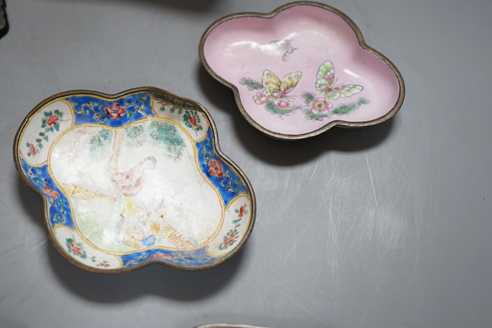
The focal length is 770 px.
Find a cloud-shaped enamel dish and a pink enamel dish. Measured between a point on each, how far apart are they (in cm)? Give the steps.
Cloud-shaped enamel dish: at (133, 180), depth ≈ 33.8 cm
Pink enamel dish: at (301, 71), depth ≈ 37.1 cm
Offset in the image plane ≈ 9.4 cm
Depth offset = 37.1 - 33.8 = 3.3 cm
Straight-line distance = √(offset in the image plane² + depth offset²) = √(9.4² + 3.3²) = 10.0 cm
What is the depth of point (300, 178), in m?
0.341
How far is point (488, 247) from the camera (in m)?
0.332
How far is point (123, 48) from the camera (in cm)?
37.2
